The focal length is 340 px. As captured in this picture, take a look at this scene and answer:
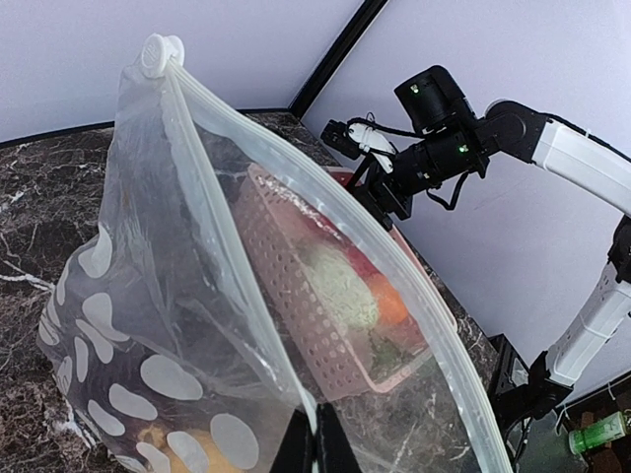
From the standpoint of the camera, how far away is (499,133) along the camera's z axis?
12.26 inches

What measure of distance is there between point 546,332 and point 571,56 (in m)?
0.571

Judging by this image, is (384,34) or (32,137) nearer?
(32,137)

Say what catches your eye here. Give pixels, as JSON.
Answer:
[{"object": "zipper strip", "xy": [227, 228]}]

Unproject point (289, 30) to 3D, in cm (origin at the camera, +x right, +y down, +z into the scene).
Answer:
(-3.3, -38.9, 55.2)

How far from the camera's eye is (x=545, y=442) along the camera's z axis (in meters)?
0.507

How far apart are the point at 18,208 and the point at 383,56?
0.709m

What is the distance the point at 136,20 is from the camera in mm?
339

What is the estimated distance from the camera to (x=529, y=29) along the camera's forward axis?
45.8cm

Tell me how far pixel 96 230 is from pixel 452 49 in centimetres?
68.2

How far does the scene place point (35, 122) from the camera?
1.103 feet

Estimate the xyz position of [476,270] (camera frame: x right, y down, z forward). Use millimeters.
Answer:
(366, 70, 666)

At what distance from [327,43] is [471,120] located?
46.6cm

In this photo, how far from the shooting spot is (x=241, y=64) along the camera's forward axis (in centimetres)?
55.0

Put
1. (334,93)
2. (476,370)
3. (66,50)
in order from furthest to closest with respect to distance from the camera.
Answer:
(334,93)
(476,370)
(66,50)

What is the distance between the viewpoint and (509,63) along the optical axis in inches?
19.94

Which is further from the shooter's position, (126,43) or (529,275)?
(529,275)

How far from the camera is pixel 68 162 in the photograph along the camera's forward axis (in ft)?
1.124
